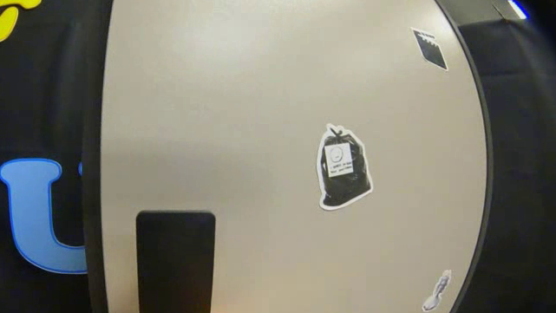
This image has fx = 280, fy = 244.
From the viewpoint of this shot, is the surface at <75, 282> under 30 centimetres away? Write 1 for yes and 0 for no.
0
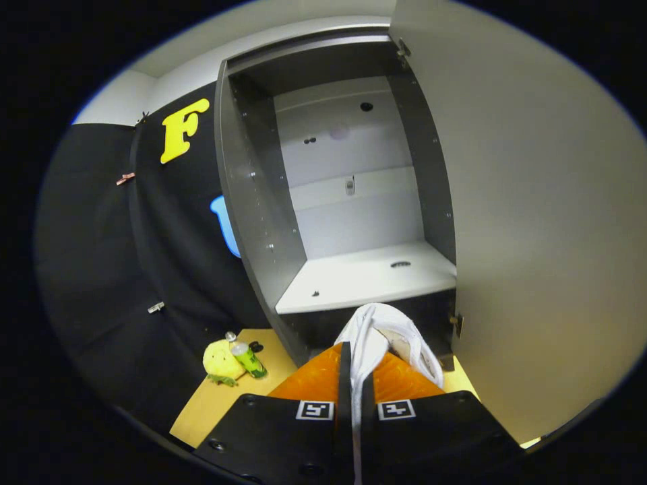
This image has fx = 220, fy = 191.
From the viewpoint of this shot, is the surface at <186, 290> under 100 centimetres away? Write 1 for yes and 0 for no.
1
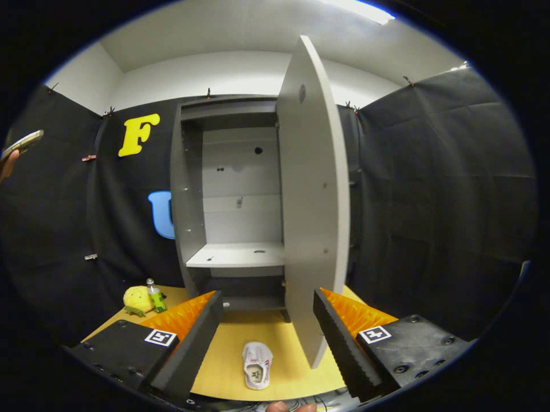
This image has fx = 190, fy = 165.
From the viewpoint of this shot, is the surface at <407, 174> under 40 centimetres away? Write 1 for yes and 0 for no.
0
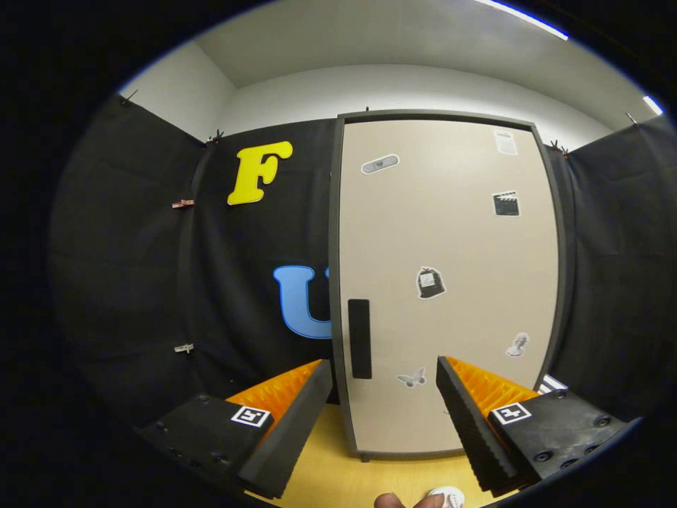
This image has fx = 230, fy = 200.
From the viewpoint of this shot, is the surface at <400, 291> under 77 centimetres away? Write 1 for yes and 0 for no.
1
